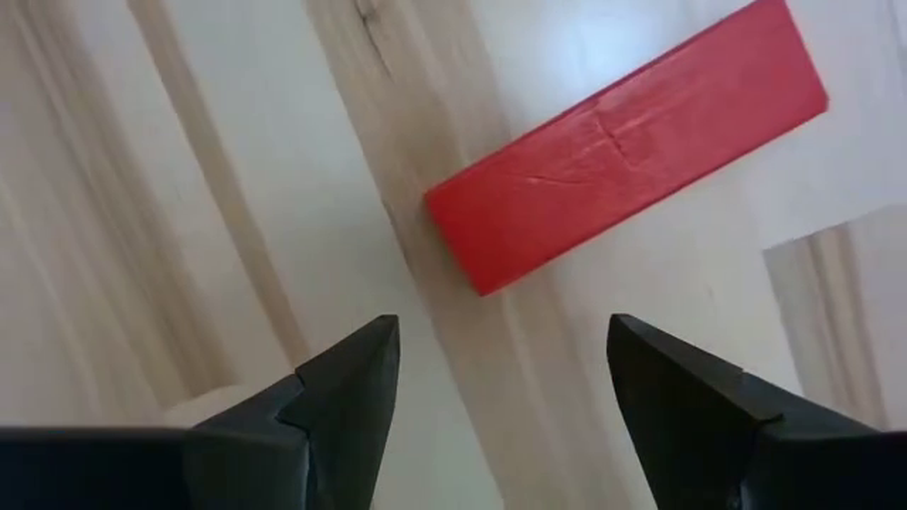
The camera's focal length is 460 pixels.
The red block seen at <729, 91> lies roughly 2.9 inches from the fingertips.
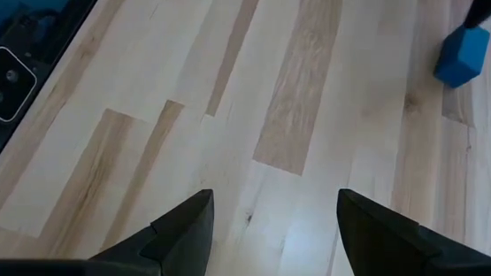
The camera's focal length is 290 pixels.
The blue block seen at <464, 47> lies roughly 12.1 inches from the fingertips.
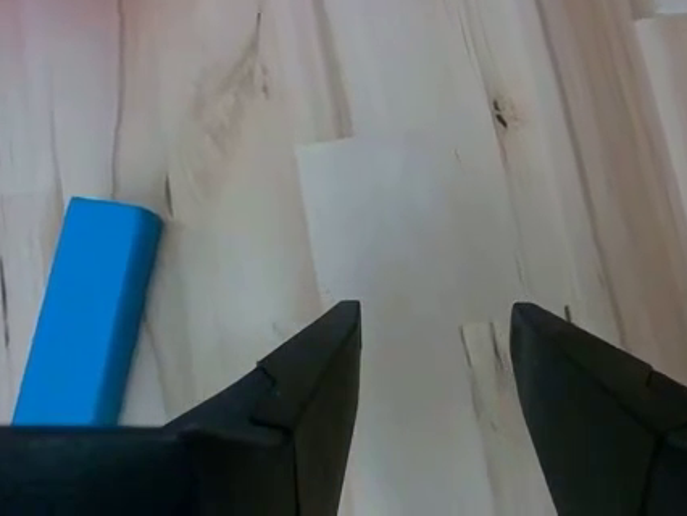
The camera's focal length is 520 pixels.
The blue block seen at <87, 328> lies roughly 4.3 inches from the fingertips.
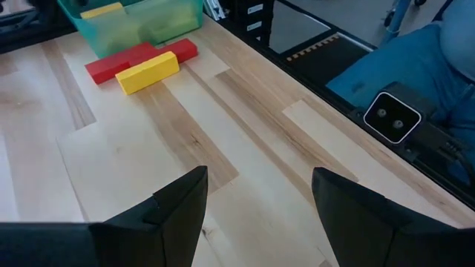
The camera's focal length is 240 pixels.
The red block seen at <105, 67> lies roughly 11.4 inches from the fingertips.
